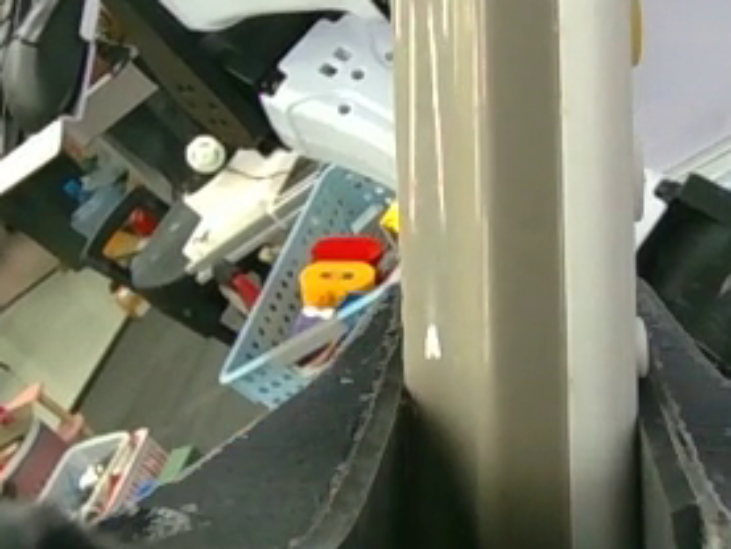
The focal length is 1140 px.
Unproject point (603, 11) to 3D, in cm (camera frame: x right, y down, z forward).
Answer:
(2.0, -2.2, 9.2)

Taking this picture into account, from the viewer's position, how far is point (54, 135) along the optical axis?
0.72 m

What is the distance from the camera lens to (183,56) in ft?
1.75

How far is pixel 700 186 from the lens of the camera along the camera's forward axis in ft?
1.51

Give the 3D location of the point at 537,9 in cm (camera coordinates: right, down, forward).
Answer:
(1.4, -2.2, 9.1)

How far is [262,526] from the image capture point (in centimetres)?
7.7

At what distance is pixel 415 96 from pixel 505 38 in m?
0.01

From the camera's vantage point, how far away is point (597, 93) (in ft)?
0.30

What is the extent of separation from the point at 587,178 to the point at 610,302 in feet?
0.04

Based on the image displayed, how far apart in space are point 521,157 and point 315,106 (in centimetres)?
43.6

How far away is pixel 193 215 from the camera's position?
1.56 metres

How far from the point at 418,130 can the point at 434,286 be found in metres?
0.01

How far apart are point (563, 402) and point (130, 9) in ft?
1.53

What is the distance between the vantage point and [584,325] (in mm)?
94

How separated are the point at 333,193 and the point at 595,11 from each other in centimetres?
100.7

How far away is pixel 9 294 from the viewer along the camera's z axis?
5.30m

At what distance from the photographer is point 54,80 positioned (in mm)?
731

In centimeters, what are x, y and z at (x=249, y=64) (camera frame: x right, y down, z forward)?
(-5.2, -9.9, 54.1)
